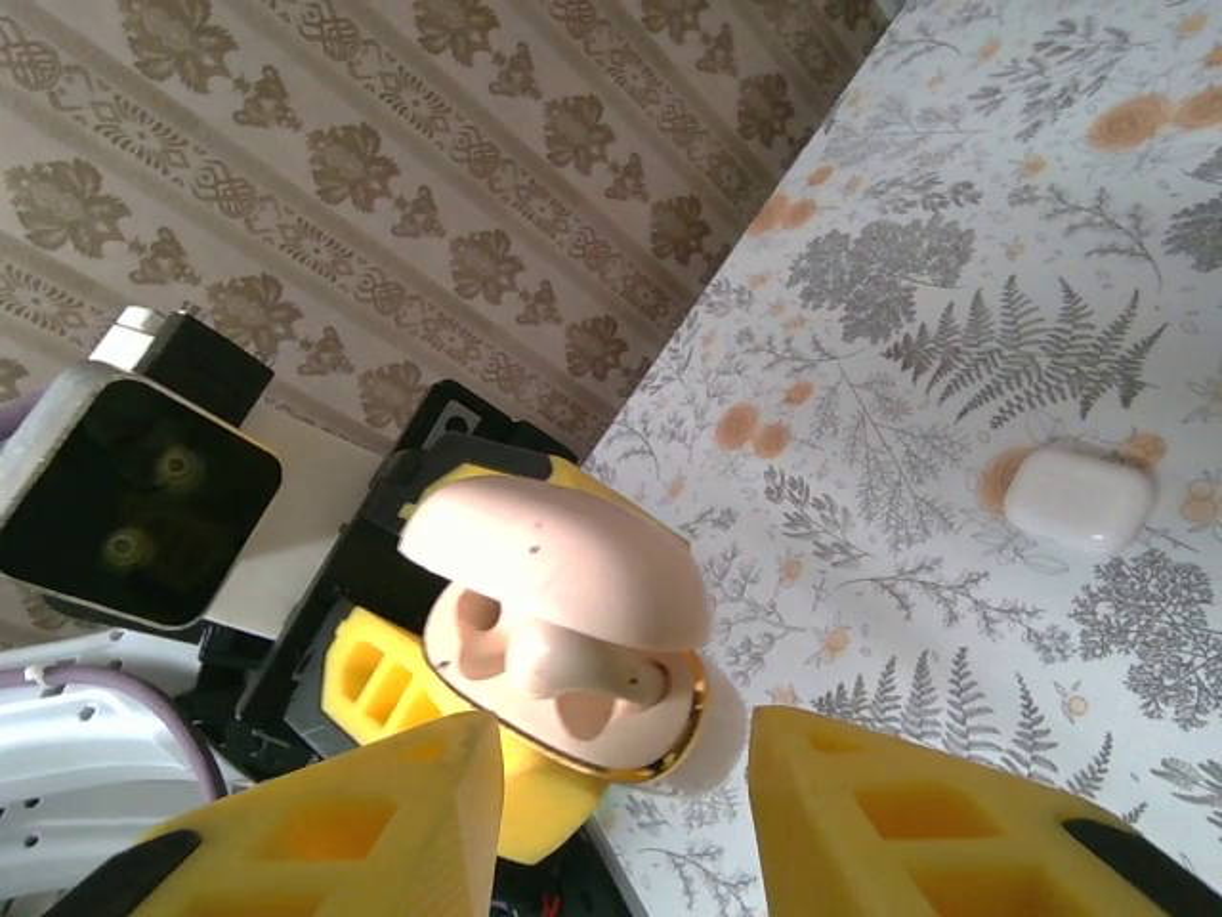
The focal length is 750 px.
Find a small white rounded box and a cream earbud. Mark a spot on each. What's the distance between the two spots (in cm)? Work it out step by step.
Small white rounded box: pixel (1079, 501), depth ≈ 34.7 cm
Cream earbud: pixel (554, 660), depth ≈ 9.4 cm
Difference in the image plane ≈ 22.6 cm
Depth difference = 34.7 - 9.4 = 25.3 cm
Distance = √(difference in the image plane² + depth difference²) = √(22.6² + 25.3²) = 33.9 cm
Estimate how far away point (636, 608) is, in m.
0.09
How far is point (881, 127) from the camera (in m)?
0.61
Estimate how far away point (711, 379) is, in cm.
61.6
